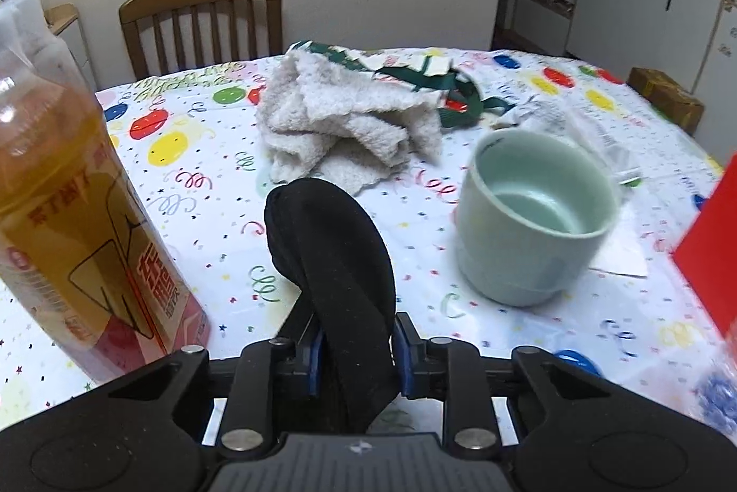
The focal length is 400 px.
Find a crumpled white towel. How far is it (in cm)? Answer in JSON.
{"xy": [347, 122], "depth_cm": 27.4}
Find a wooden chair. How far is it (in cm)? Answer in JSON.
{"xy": [203, 15], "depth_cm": 92.3}
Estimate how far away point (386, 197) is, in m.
0.288
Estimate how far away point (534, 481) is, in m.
0.047
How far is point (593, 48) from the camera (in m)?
2.006
